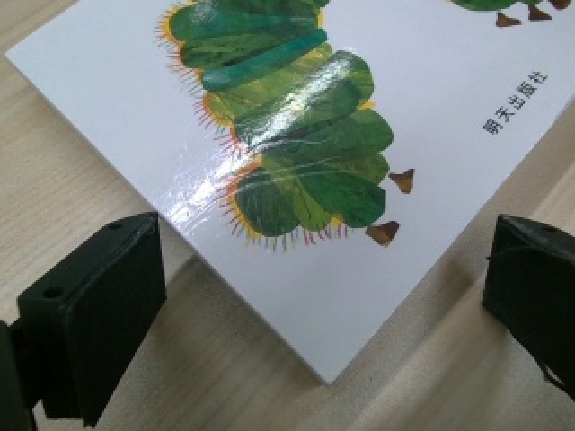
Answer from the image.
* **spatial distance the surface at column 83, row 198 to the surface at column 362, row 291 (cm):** 8.4
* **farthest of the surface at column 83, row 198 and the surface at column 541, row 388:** surface at column 83, row 198
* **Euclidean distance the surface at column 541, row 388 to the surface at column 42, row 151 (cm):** 15.2
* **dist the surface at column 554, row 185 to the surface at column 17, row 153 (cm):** 16.3
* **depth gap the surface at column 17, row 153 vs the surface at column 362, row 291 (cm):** 4.0
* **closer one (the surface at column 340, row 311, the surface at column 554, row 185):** surface at column 340, row 311
